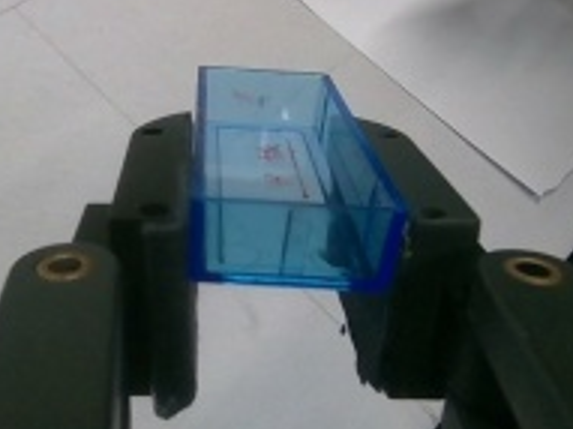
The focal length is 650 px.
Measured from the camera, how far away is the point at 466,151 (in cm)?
25.2

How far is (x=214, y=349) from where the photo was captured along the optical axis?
0.18 metres

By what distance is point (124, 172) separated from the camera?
0.321 ft

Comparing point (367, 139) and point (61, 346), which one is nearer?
point (61, 346)

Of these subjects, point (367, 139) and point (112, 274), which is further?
point (367, 139)

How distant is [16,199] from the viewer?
0.19 meters

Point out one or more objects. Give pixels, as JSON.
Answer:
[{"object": "blue cap", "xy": [289, 184]}]

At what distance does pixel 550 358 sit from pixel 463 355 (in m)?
0.02

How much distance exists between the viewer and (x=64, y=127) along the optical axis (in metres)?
0.21

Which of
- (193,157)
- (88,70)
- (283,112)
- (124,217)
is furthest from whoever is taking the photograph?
(88,70)

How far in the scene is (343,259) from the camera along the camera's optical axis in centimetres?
9.4

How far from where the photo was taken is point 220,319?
7.48 inches

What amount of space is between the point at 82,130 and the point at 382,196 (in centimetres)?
14.1

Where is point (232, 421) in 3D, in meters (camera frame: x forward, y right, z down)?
(0.176, -0.015, 0.057)

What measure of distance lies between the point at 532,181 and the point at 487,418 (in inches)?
7.17

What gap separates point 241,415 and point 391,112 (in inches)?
5.09

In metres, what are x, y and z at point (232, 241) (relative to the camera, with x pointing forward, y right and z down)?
(0.091, -0.008, 0.004)

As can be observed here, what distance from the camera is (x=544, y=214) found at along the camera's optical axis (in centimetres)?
24.6
